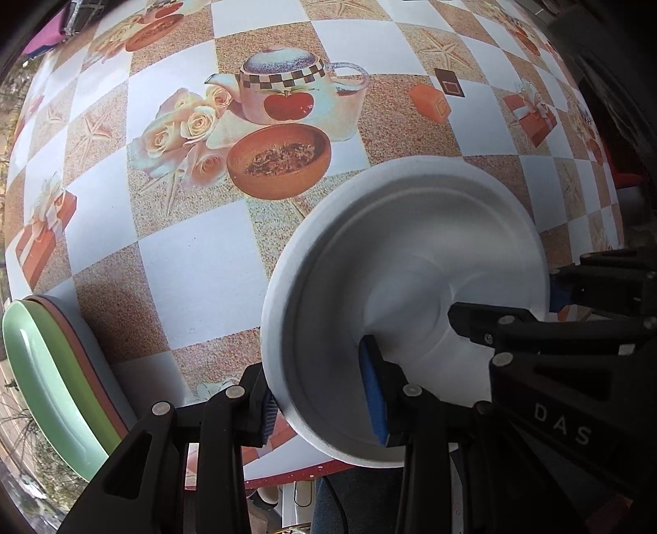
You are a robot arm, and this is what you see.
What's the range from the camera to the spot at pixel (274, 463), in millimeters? 129 mm
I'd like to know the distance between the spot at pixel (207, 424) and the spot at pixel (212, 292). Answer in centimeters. 7.2 cm
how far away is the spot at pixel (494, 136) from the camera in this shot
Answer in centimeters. 12.8 cm
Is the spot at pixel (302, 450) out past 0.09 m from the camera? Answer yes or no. yes
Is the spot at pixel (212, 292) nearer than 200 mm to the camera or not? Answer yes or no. yes
